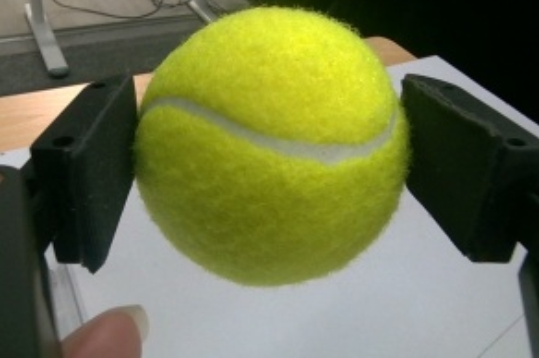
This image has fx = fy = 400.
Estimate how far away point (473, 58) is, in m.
1.194
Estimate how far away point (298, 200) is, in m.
0.067
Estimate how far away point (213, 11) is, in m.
2.152
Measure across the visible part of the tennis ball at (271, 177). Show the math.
Physical span ~ 5.5 cm
Edge pixels: (271, 8), (271, 285)
Span in pixels = 285 - 8 = 277 px
